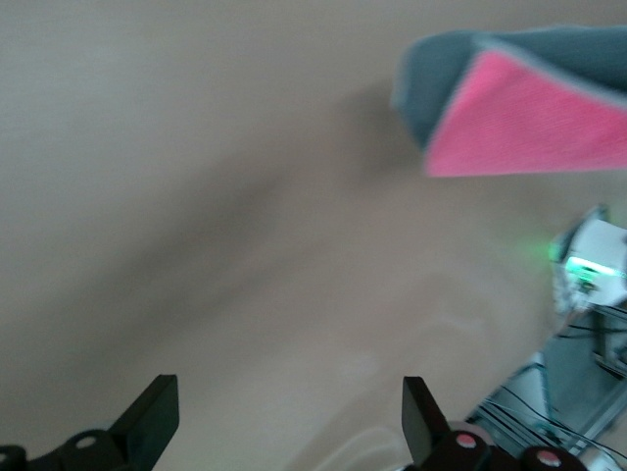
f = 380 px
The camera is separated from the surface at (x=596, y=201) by 34.8 in.
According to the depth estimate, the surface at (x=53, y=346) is 16.8 in from the camera.
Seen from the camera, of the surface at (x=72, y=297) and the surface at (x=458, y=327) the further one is the surface at (x=458, y=327).
